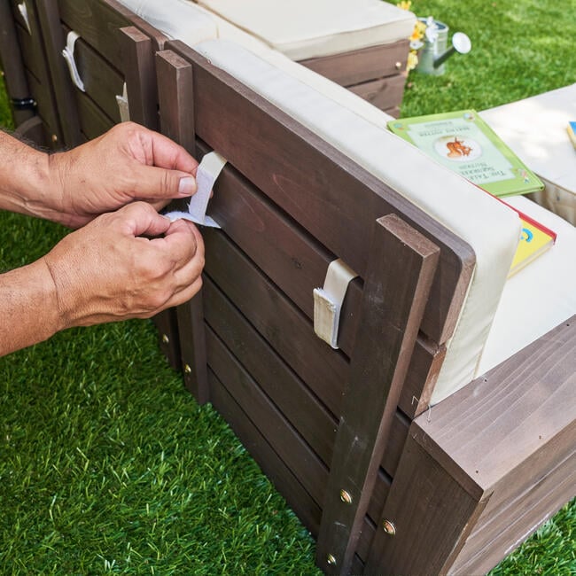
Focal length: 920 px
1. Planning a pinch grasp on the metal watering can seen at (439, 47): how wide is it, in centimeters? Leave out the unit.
13.3
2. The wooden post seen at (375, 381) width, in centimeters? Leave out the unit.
4.2
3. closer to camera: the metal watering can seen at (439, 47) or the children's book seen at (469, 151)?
children's book
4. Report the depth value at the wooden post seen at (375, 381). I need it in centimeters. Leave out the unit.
74.6
